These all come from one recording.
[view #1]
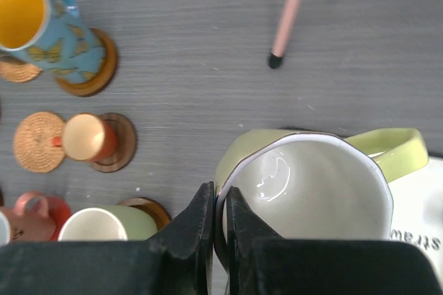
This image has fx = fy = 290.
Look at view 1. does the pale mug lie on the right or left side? Left
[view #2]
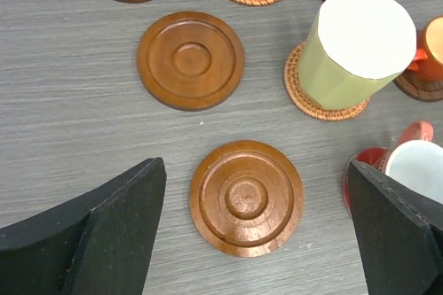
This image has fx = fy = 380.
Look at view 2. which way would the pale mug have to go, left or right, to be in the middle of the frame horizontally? Left
